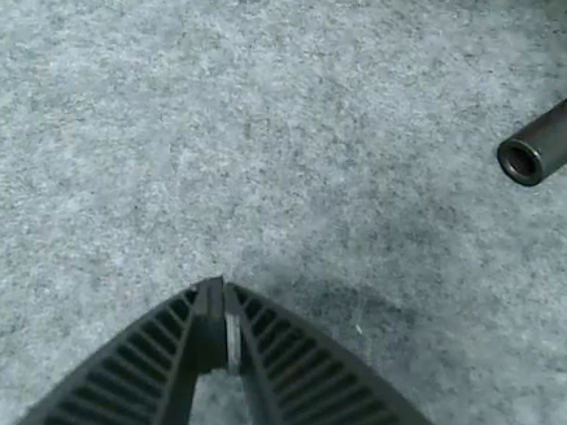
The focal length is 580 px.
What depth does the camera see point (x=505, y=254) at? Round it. 19 cm.
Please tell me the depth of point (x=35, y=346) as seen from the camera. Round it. 17 cm.
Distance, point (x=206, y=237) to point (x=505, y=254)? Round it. 10 cm.
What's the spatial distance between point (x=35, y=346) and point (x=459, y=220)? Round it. 14 cm.
